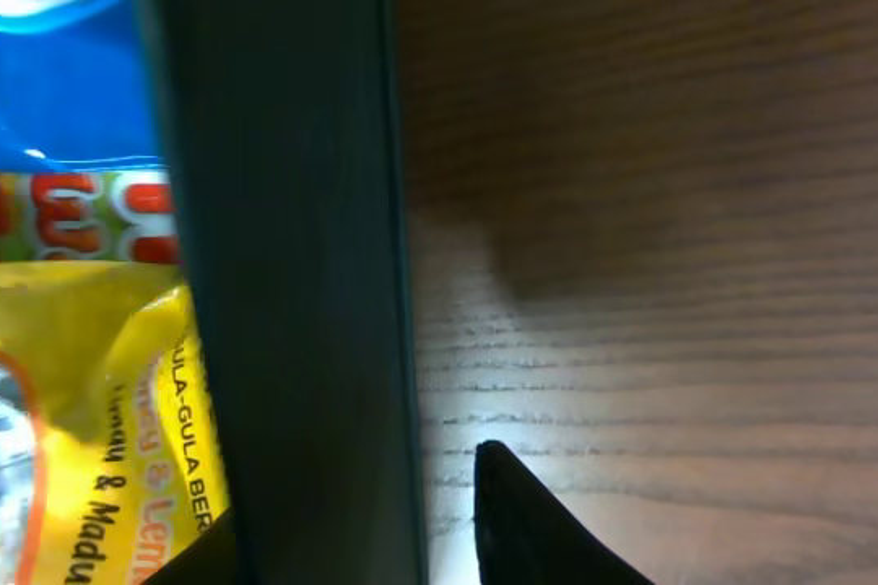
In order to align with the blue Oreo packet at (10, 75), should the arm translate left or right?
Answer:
Left
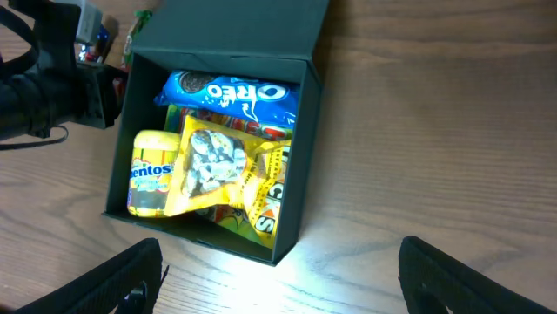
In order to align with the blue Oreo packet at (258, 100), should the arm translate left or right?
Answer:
Left
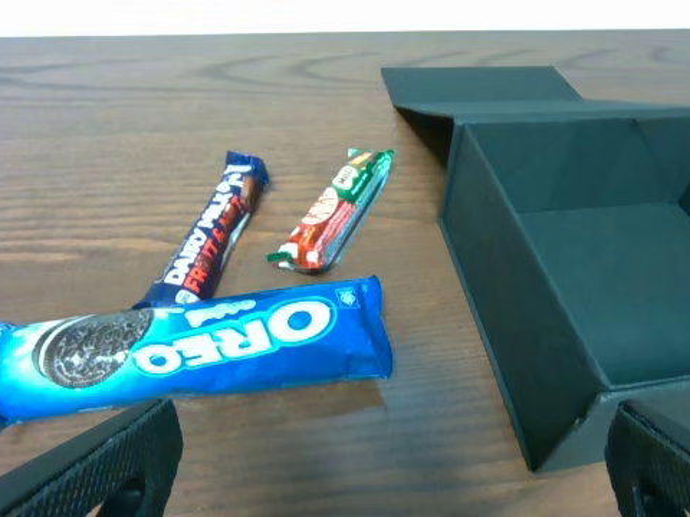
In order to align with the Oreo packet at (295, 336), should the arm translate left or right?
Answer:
Left
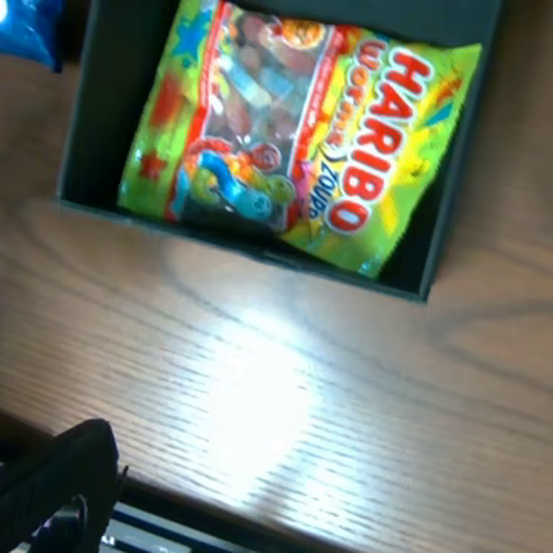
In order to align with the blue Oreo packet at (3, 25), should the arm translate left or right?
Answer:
Left
